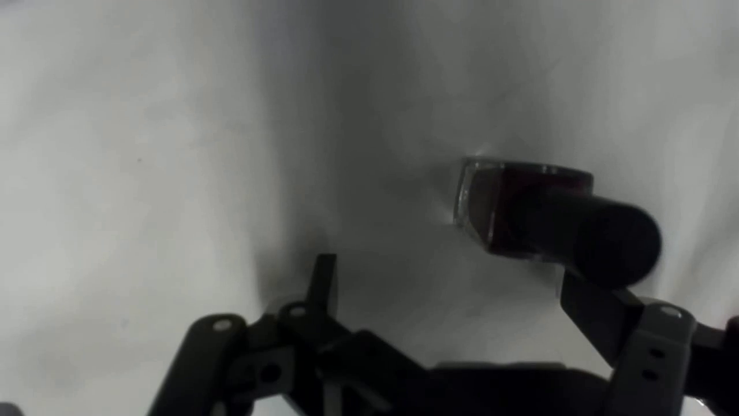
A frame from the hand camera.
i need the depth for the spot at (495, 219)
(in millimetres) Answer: 120
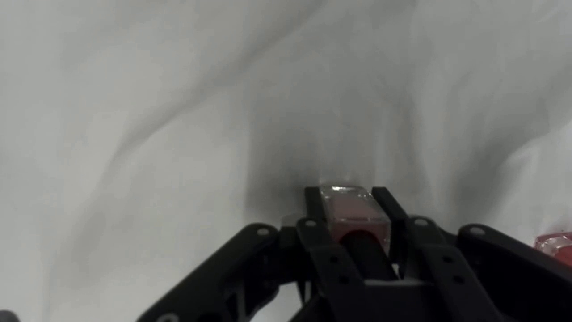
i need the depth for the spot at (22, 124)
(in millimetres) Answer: 165
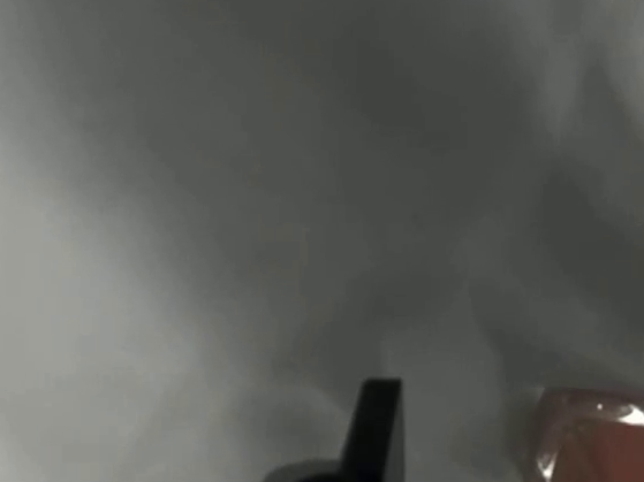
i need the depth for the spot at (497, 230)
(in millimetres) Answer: 163
